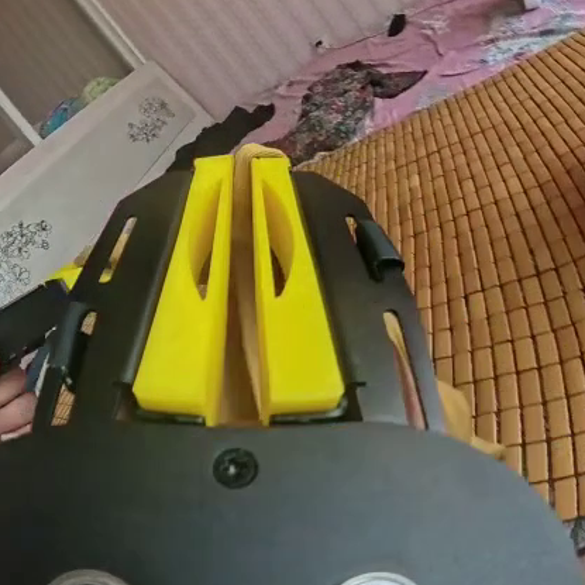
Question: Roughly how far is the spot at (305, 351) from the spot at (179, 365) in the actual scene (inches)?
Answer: Best guess: 0.9 inches.

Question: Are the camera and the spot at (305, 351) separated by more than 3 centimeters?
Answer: Yes

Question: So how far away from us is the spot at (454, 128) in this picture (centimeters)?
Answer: About 64.4 centimeters from the camera.

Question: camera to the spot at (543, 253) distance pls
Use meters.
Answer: It's 0.405 meters away.

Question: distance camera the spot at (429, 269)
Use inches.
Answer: Estimated at 19.9 inches.

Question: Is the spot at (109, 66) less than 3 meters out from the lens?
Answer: Yes

